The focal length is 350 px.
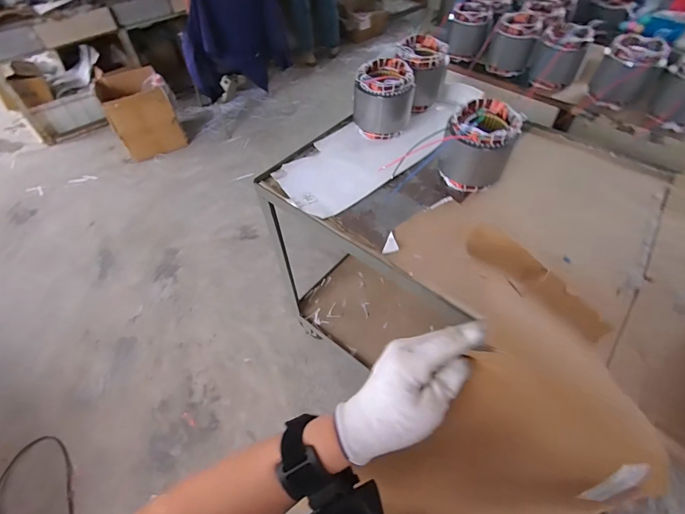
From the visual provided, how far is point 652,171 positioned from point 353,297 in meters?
1.00

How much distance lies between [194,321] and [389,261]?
1.27 metres

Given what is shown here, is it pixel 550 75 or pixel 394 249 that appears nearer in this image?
pixel 394 249

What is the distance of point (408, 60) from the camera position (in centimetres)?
98.1

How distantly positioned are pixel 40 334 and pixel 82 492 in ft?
2.67

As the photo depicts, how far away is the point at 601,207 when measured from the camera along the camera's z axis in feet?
2.50

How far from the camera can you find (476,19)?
1353 mm

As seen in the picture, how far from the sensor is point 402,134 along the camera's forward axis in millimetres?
1016

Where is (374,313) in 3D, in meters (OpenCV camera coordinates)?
(0.126, 0.222, 1.376)

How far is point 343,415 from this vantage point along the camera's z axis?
0.916 feet

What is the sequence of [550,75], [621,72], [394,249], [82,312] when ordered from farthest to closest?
1. [82,312]
2. [550,75]
3. [621,72]
4. [394,249]

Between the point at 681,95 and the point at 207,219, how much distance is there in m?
2.12

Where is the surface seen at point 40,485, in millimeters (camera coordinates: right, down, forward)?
(-1103, 835, 1281)

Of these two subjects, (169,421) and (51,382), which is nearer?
(169,421)

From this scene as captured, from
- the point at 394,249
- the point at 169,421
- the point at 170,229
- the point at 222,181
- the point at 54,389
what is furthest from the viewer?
the point at 222,181

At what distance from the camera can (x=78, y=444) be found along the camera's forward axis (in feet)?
4.85

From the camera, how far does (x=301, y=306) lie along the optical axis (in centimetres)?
141.5

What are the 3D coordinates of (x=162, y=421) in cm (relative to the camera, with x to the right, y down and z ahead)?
(-70.4, 64.6, 137.5)

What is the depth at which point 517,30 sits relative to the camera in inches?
49.43

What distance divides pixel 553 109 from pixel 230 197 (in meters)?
1.78

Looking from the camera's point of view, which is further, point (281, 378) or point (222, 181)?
point (222, 181)

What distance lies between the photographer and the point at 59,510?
1246 mm

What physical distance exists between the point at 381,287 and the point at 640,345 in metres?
0.92
